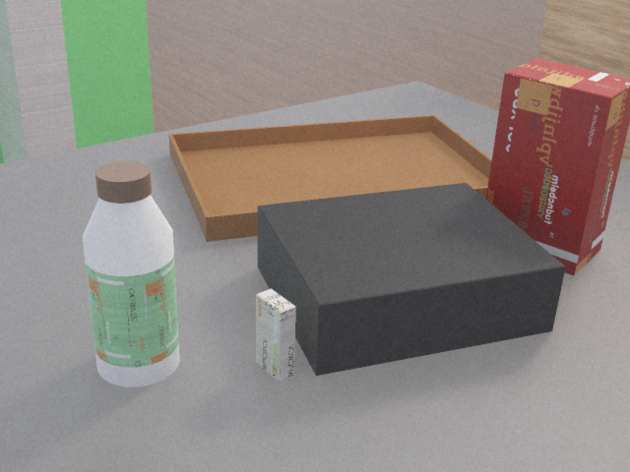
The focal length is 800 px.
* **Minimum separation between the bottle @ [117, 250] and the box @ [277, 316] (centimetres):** 4.9
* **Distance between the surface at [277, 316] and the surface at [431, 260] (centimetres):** 12.0
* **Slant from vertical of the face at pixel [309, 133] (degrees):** 0
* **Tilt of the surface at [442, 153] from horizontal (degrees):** 0
